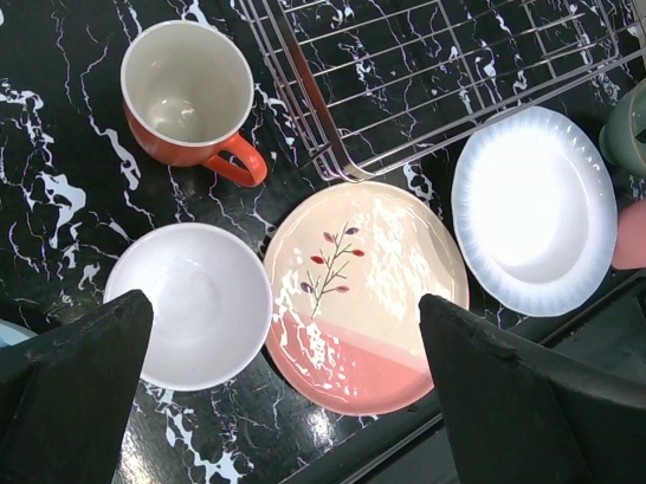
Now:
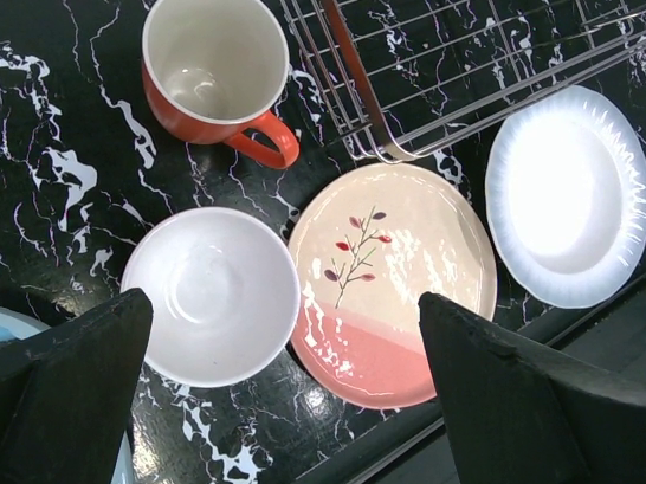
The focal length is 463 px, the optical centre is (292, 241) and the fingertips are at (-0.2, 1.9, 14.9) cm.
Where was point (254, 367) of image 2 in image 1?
[232, 371]
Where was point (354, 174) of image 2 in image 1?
[326, 192]
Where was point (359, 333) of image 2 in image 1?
[335, 342]
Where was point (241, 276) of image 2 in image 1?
[219, 288]
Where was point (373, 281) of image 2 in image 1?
[347, 292]
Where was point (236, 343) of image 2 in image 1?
[215, 351]
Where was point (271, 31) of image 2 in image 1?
[238, 65]
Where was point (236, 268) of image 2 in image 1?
[214, 280]
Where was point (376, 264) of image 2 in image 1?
[350, 276]
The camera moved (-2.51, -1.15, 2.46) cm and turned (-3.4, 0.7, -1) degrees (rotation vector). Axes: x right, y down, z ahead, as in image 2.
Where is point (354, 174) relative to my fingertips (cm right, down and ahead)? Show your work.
Match in image 1: (326, 192)
Lens distortion: small
Corrected for the turn = (326, 192) rotated by (3.4, -0.7, 1) degrees = (322, 165)
Parallax in x = 322 - 354 = -32 px
Pixels from centre = 322 - 292 = 30 px
Depth = (focal length × move right - pixels from centre × move ahead) / parallax = (463 × (-2.51) - 30 × 2.46) / (-32) = (-1162.13 - 73.8) / (-32) = -1235.93 / (-32) = 38.6 cm
Right of the camera = (x - centre x) × depth / focal length = (354 - 292) × 38.6 / 463 = 5.2 cm
Down from the camera = (y - centre y) × depth / focal length = (174 - 241) × 38.6 / 463 = -5.6 cm
From the fingertips = (right, down, depth) - fingertips = (5.2, -5.6, 38.6) - (-0.2, 1.9, 14.9) = (5.4, -7.5, 23.7) cm
Between the fingers? no
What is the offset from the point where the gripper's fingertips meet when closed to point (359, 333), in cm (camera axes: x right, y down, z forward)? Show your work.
Match in image 1: (335, 342)
Lens distortion: small
Corrected for the turn = (335, 342) rotated by (3.4, -0.7, 1) degrees = (327, 314)
Parallax in x = 327 - 359 = -32 px
Pixels from centre = 327 - 292 = 35 px
Depth = (focal length × move right - pixels from centre × move ahead) / parallax = (463 × (-2.51) - 35 × 2.46) / (-32) = (-1162.13 - 86.1) / (-32) = -1248.23 / (-32) = 39.0 cm
Right of the camera = (x - centre x) × depth / focal length = (359 - 292) × 39.0 / 463 = 5.6 cm
Down from the camera = (y - centre y) × depth / focal length = (333 - 241) × 39.0 / 463 = 7.7 cm
From the fingertips = (right, down, depth) - fingertips = (5.6, 7.7, 39.0) - (-0.2, 1.9, 14.9) = (5.8, 5.8, 24.1) cm
Between the fingers? no
